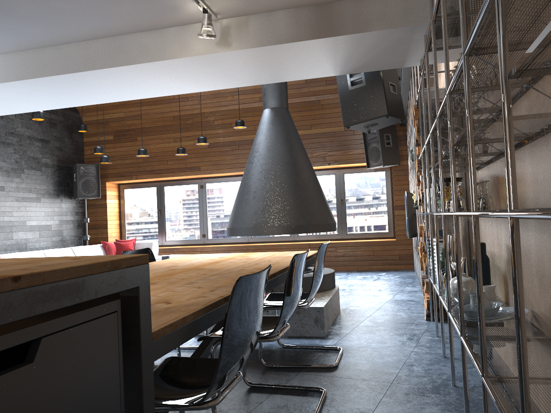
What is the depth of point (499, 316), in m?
2.412
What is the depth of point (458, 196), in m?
2.914
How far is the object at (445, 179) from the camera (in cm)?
445.6
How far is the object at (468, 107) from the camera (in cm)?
310.5
